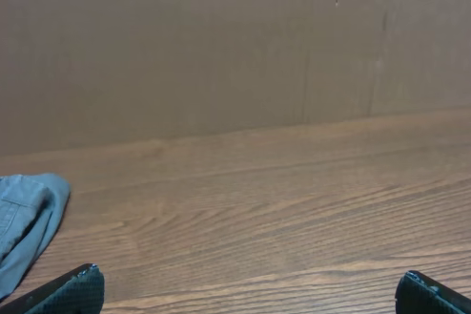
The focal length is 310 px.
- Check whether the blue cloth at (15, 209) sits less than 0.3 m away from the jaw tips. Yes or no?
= No.
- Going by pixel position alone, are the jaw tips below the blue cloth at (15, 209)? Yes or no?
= Yes.
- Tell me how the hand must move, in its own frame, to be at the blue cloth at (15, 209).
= Left: 0.263 m, down: 0.114 m, forward: 0.216 m.
